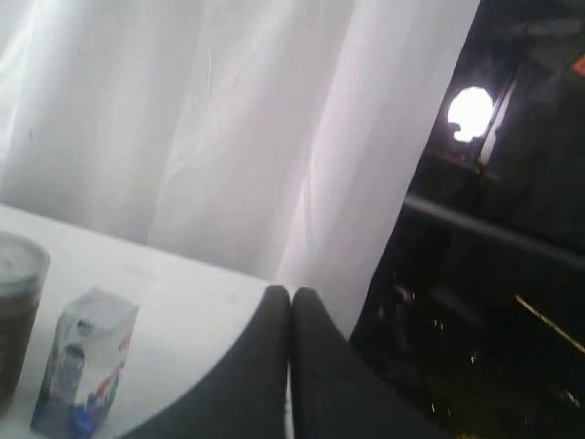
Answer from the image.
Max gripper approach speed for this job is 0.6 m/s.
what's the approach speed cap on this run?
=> The approach speed is capped at 0.6 m/s.
Is it the surface at (x=372, y=38) or the carton near (x=85, y=361) that's closer to the camera?
=> the carton near (x=85, y=361)
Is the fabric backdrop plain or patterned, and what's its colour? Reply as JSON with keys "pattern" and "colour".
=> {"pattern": "plain", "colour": "white"}
Measure the straight-line distance from the surface at (x=23, y=200) to the carton near (x=85, y=361). No need to be exact.
=> about 0.52 m
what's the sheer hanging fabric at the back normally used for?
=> screening or covering an area
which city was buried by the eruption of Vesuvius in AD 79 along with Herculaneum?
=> Pompeii
Could you estimate how far the surface at (x=161, y=148) is from the camera? No need to be exact.
=> about 0.76 m
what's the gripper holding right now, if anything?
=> nothing visible
